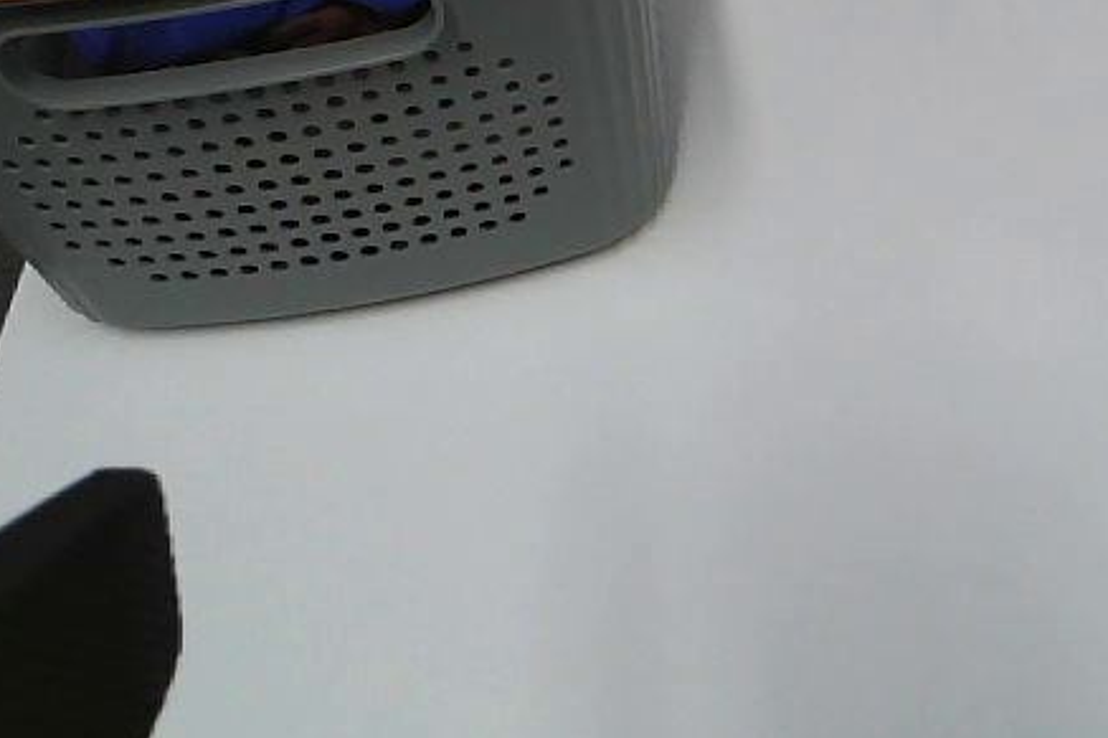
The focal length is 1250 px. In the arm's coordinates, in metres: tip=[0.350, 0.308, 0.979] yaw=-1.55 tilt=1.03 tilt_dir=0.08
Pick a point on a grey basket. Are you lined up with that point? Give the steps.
Grey basket: pixel (368, 150)
Spot straight below the gripper: below the picture
Gap right in the picture: about -0.106 m
Gap up in the picture: about 0.208 m
Picture right, in the arm's axes = (cos(yaw), sin(yaw)) = (cos(-1.55), sin(-1.55)) = (0.021, -1.000)
Picture up, in the arm's axes = (-sin(yaw), cos(yaw)) = (1.000, 0.021)
Move = gap right * picture right + gap up * picture up = -0.106 * (0.021, -1.000) + 0.208 * (1.000, 0.021) = (0.206, 0.110) m
Target = tip + move = (0.350, 0.308) + (0.206, 0.110) = (0.556, 0.418) m
Length of the move = sqrt(0.206^2 + 0.110^2) = 0.234 m
Lined up (within 0.02 m)? 0.234 >= 0.02, so no
